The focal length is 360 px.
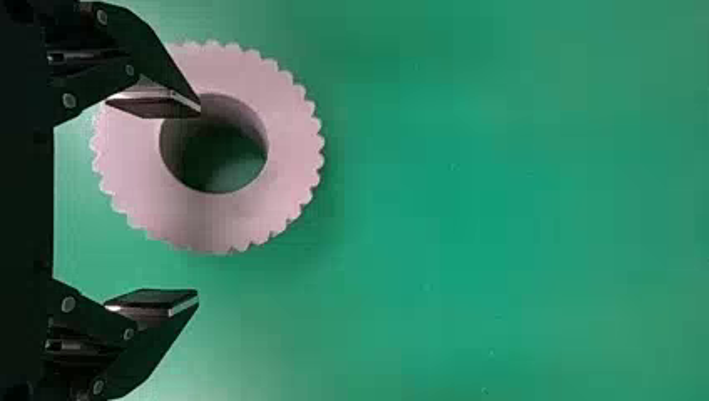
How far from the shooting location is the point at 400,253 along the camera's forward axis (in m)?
0.259

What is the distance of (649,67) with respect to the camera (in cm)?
33.2

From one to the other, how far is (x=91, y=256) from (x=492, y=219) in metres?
0.274

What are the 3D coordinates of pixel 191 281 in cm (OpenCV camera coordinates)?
(-10.7, 5.0, 23.3)

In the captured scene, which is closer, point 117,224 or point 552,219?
point 117,224

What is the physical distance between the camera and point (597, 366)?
283 mm

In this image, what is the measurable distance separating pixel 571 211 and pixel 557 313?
82mm

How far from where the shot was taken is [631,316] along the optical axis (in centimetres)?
29.6

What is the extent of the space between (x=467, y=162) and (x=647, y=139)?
0.187 metres

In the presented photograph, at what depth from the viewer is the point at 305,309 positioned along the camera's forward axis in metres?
0.242

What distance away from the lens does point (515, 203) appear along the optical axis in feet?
0.921

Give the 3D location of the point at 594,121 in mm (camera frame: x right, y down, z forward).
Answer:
(205, -71, 308)

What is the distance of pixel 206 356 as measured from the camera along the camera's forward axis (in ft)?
0.740

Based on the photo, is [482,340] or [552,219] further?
[552,219]

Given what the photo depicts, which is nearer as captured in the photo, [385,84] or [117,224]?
[117,224]

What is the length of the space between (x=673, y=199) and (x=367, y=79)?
296mm

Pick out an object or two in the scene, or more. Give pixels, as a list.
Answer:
- ring-shaped gear [226, 226]

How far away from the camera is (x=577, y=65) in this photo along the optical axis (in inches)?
12.23
